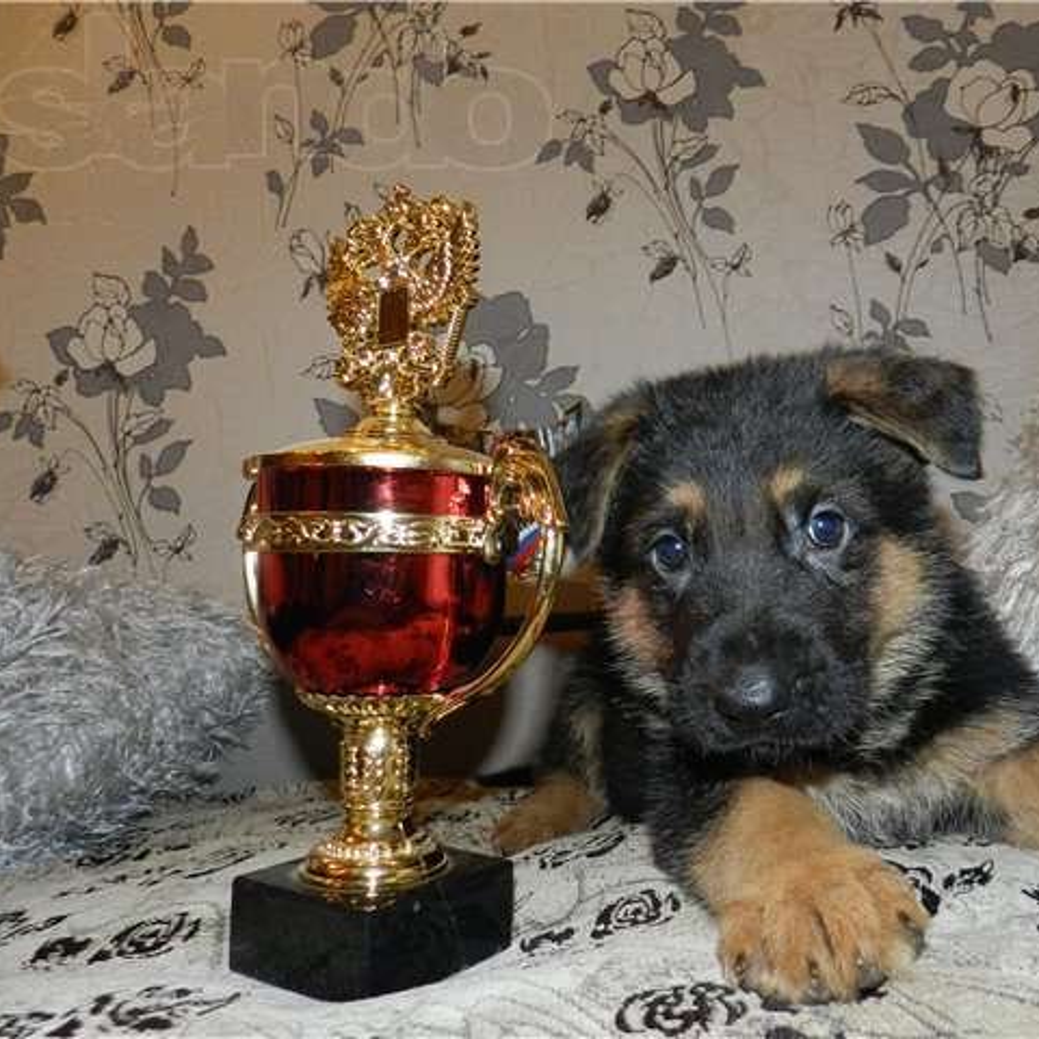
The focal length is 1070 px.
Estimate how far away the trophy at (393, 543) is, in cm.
33.0
